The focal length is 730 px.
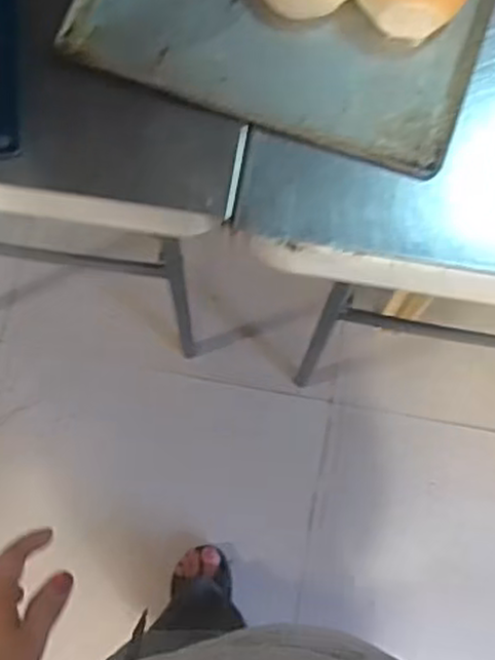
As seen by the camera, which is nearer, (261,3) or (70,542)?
(261,3)

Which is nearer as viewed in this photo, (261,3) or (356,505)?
(261,3)

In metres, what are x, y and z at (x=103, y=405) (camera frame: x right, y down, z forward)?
(-0.245, 0.131, 1.219)

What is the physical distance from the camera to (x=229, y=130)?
0.59 meters

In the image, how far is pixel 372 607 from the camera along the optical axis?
115.0 centimetres

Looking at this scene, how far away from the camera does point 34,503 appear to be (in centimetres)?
118.5

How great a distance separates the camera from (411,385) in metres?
1.26

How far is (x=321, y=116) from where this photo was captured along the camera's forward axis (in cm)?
59.7

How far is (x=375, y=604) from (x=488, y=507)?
23.5cm

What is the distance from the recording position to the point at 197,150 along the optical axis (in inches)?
23.21

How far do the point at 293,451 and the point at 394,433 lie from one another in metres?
0.17

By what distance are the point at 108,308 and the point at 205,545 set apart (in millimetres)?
425

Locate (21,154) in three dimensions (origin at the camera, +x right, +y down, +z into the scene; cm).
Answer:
(-18.2, -13.9, 58.5)

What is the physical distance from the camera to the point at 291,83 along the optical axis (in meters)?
0.60

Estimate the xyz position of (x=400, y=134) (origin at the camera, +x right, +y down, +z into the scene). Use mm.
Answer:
(118, -151, 590)

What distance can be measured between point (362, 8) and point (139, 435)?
796 millimetres

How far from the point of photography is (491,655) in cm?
110.0

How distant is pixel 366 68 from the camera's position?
1.993 ft

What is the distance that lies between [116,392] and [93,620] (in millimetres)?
373

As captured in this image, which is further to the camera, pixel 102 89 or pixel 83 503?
pixel 83 503

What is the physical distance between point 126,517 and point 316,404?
0.37m
